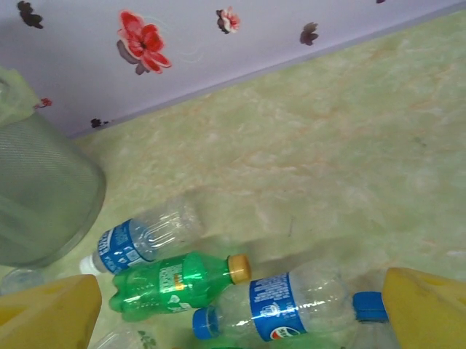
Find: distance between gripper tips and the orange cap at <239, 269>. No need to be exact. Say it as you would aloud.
Twenty-one centimetres
